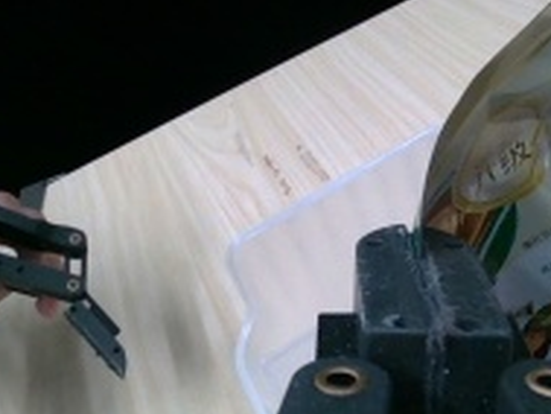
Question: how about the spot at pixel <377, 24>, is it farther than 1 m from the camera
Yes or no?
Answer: No.

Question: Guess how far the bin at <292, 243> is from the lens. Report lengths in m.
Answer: Approximately 0.271 m.

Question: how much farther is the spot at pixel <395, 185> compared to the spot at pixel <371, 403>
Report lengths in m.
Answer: Approximately 0.210 m.

